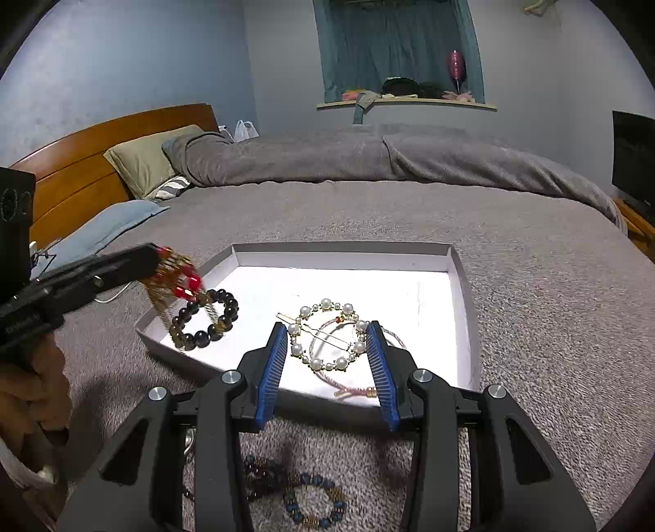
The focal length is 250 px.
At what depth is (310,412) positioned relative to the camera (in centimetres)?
13.7

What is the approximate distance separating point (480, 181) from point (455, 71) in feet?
7.504

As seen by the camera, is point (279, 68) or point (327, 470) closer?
point (327, 470)

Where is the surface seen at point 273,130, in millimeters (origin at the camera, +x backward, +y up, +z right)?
(-2240, 1390, -513)

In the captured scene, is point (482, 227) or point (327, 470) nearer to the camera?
point (327, 470)

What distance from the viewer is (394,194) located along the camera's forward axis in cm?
54.3

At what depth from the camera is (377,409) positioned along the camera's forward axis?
4.41 inches

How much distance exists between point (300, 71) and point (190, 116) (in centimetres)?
114.5

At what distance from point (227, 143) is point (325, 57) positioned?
1420 millimetres

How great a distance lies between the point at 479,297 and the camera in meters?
0.220

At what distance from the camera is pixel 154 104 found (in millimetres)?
1126

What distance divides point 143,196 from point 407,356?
1.323 meters

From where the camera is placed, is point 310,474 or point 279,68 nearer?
point 310,474

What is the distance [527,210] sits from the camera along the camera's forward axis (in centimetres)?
38.9

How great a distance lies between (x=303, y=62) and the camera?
1.763m

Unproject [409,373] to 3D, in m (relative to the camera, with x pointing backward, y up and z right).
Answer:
(-0.082, -0.038, 0.031)

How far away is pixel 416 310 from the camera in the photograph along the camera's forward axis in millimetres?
220
